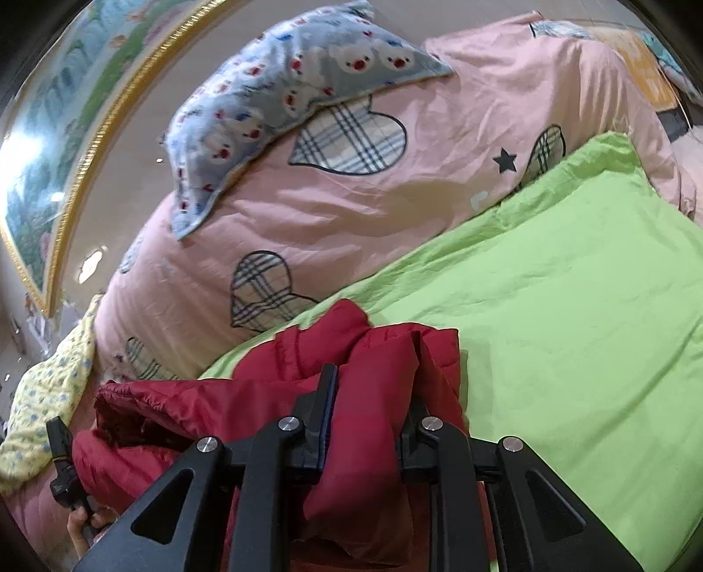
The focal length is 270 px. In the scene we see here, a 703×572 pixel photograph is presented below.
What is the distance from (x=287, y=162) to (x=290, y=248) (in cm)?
14.8

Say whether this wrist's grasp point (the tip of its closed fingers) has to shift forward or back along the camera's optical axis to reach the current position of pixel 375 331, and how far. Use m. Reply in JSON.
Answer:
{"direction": "forward", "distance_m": 0.215}

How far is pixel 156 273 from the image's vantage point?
42.9 cm

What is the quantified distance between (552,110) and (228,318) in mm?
703

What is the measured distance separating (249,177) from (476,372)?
0.45 meters

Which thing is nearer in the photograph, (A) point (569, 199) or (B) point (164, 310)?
(A) point (569, 199)

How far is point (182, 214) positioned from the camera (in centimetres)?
40.3

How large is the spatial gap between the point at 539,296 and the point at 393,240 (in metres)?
0.24

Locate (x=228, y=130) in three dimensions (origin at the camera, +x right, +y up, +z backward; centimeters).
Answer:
(-20.8, 27.7, -34.2)

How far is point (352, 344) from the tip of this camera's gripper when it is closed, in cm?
22.1

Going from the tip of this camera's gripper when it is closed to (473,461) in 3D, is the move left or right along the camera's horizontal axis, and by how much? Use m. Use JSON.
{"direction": "right", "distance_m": 0.035}

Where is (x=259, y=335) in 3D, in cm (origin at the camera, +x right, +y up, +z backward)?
(-19.1, -7.0, -51.2)

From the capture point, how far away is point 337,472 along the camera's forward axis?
0.07 metres

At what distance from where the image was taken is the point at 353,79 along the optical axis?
1.061 ft

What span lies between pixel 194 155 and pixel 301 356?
0.39 m

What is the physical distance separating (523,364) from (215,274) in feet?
1.58

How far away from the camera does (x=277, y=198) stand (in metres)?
0.41

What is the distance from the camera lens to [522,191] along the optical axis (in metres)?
0.35

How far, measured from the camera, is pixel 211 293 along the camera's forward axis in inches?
17.97

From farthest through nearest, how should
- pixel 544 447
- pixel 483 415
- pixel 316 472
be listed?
pixel 483 415 → pixel 544 447 → pixel 316 472

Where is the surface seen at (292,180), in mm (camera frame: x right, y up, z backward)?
(-103, 194, -402)

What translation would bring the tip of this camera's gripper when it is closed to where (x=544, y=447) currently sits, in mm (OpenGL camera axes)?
(154, -86, -29)

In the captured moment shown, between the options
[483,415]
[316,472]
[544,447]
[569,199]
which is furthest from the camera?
[569,199]

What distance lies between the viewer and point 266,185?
0.41m

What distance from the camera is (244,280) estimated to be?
0.45 meters

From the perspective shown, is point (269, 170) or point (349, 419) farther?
point (269, 170)

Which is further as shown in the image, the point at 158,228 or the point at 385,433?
the point at 158,228
